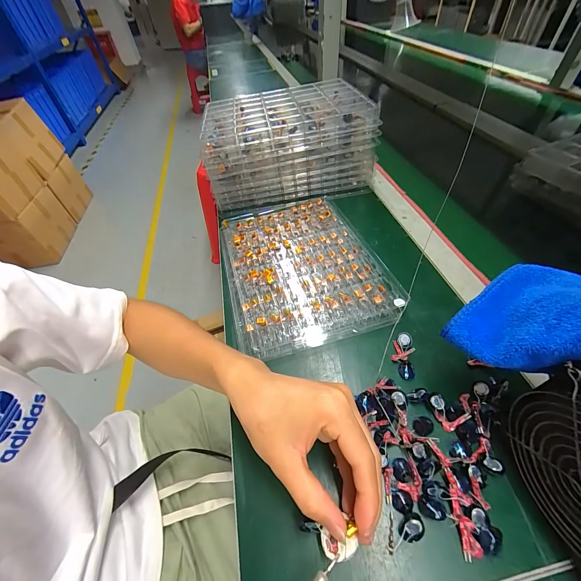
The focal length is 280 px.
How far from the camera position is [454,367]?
292 millimetres

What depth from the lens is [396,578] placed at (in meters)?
0.20

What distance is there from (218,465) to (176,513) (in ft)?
0.27

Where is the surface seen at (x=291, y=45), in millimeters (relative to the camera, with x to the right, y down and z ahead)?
(4, -1708, 1923)

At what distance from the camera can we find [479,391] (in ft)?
0.89

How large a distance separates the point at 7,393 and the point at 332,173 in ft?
1.66

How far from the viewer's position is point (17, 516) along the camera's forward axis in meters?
0.24

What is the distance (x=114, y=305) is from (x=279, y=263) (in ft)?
0.69

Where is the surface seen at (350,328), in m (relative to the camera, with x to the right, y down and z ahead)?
(0.070, 0.045, 0.325)

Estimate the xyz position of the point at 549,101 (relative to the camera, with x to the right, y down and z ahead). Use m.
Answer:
(0.811, -0.592, 0.862)

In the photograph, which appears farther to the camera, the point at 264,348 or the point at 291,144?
the point at 291,144

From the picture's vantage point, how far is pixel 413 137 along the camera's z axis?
0.92 metres

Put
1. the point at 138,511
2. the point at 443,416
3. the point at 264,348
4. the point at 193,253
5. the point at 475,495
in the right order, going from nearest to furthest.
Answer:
the point at 475,495
the point at 443,416
the point at 264,348
the point at 138,511
the point at 193,253

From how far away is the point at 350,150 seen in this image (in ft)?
1.56

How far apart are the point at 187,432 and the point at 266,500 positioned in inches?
10.73

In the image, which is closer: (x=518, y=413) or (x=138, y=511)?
(x=518, y=413)

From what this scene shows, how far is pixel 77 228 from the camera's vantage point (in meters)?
2.08

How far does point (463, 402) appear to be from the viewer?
0.27 m

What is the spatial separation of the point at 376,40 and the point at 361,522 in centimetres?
228.2

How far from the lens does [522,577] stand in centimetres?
19.2

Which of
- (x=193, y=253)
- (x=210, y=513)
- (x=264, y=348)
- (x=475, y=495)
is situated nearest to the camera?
(x=475, y=495)

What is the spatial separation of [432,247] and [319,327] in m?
0.22

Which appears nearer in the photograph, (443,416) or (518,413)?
(518,413)
